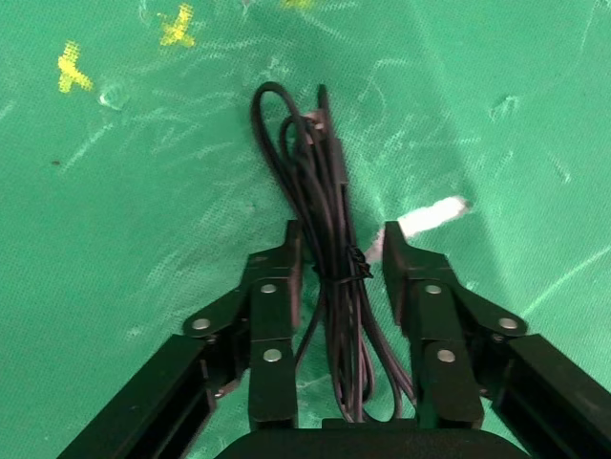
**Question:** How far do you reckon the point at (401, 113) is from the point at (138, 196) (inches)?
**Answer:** about 4.3 inches

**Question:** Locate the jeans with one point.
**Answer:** jeans not found

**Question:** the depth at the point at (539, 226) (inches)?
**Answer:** about 7.0 inches

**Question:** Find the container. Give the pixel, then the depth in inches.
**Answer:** not visible

